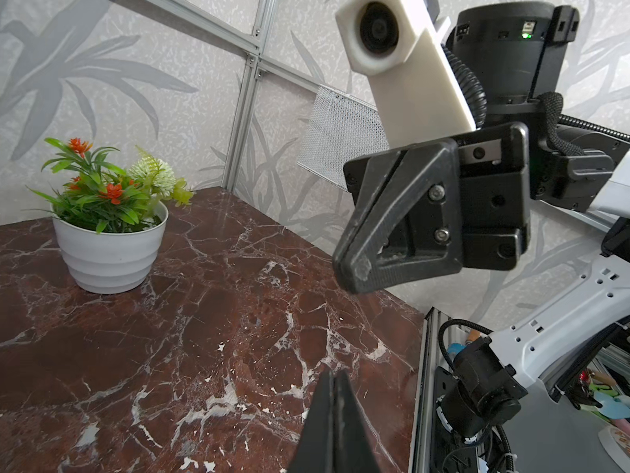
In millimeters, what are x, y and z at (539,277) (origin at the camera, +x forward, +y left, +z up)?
(595, -538, -91)

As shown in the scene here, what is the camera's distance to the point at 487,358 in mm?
369

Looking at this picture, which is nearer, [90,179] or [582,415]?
[90,179]

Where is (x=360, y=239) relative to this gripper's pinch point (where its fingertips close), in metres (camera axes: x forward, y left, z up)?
(0.013, -0.013, 0.049)

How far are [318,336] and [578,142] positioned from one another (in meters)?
0.437

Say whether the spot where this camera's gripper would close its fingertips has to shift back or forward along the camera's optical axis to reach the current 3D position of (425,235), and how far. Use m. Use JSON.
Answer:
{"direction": "forward", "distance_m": 0.044}

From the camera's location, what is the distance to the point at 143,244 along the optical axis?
396 mm

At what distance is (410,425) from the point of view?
0.411 m

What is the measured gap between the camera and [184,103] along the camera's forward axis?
660 millimetres

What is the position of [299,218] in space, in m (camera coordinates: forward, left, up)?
(0.839, 0.044, 0.054)

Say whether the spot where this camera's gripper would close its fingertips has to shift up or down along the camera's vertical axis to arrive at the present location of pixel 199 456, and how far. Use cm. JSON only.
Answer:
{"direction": "down", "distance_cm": 17.4}

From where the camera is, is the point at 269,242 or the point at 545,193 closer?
the point at 545,193

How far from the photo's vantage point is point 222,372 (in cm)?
38.3

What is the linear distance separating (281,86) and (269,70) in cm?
4.5

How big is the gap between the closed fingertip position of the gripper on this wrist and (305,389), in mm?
351

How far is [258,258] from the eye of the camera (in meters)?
0.630

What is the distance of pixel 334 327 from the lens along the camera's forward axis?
528mm

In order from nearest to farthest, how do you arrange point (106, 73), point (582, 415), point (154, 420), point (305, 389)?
point (154, 420)
point (305, 389)
point (106, 73)
point (582, 415)

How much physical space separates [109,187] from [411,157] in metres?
0.377

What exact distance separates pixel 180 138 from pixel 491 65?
71.1 cm

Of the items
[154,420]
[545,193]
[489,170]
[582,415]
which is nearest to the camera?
[489,170]

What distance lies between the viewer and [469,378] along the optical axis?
375 mm

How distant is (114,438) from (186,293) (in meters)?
0.211

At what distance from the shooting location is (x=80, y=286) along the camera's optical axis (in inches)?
16.35

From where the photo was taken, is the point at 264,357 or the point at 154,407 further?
the point at 264,357

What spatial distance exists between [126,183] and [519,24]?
0.443 metres

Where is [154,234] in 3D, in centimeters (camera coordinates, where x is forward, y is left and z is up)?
(40.3, 23.1, 0.3)
